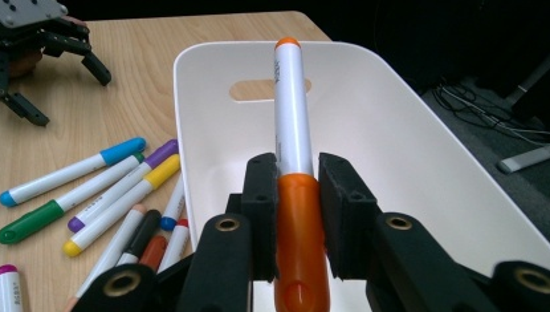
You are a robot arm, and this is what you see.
Report the depth value at the orange-capped white marker at (x=293, y=149). Answer in a sentence. Answer: The range from the camera to the orange-capped white marker at (x=293, y=149) is 11.1 cm.
Say the depth of the spot at (x=467, y=43). Answer in a sentence. Answer: The distance from the camera to the spot at (x=467, y=43) comes out to 151.8 cm.
Which is the more distant of the spot at (x=44, y=81) and the spot at (x=271, y=51)? Answer in a sentence. Answer: From the camera's viewpoint, the farther of the spot at (x=44, y=81) and the spot at (x=271, y=51) is the spot at (x=44, y=81).
In this picture, how far from the camera is the white bin at (x=404, y=149)? Answer in a sentence. Answer: From the lens, the white bin at (x=404, y=149) is about 25.1 cm away.
Figure out whether the spot at (x=392, y=279) or the spot at (x=272, y=84) is nearer the camera. Answer in a sentence. Answer: Between the spot at (x=272, y=84) and the spot at (x=392, y=279), the one that comes first in depth is the spot at (x=392, y=279).
